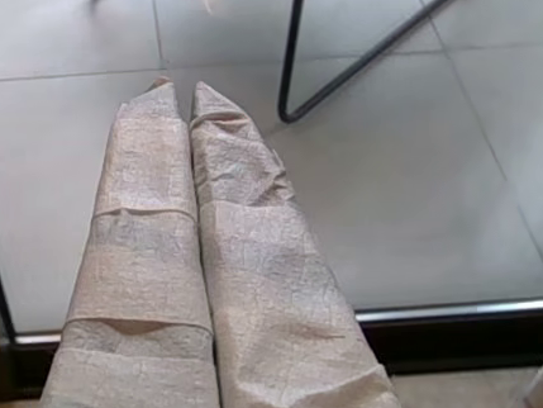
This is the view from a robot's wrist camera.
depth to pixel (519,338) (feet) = 4.5
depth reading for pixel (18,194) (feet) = 4.7
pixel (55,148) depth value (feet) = 4.9
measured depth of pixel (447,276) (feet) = 4.6
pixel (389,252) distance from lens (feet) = 4.6
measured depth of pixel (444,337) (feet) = 4.4
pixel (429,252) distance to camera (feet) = 4.6
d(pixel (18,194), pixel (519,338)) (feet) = 2.8
